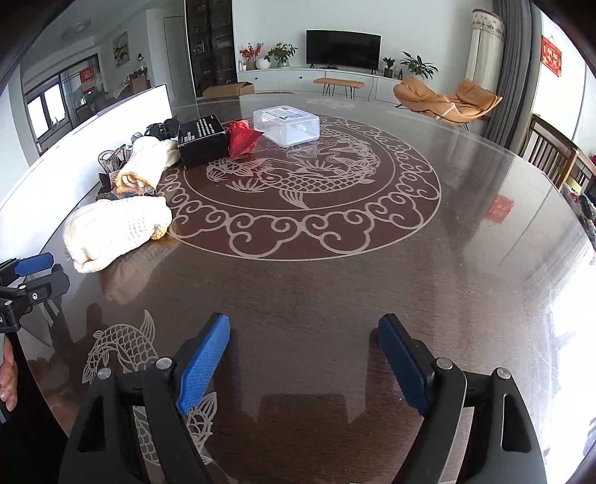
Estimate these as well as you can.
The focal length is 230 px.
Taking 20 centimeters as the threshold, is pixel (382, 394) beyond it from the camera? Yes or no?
No
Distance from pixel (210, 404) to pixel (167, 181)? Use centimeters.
Around 24 centimeters
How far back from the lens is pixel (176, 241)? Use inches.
Around 7 inches
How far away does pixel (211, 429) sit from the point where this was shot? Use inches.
Around 3 inches
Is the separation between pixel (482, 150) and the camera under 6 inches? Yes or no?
No
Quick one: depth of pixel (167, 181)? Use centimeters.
Around 23 centimeters
